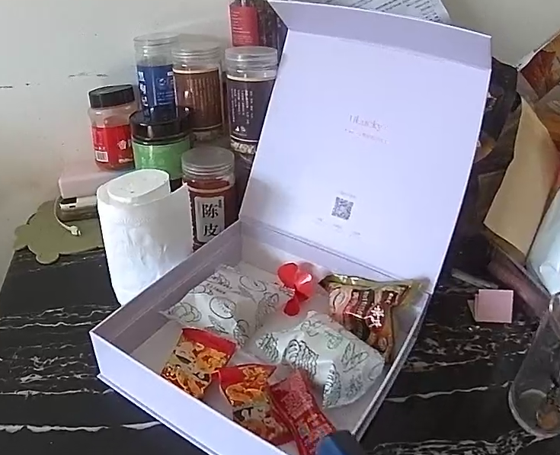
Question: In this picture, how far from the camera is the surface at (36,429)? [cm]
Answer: 32.8 cm

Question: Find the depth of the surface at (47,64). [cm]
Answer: 55.6 cm

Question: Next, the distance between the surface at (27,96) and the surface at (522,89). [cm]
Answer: 68.4 cm

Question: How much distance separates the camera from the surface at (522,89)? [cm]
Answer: 57.4 cm

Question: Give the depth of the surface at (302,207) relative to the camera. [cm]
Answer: 49.0 cm

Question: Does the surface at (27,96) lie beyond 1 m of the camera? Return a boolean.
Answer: false

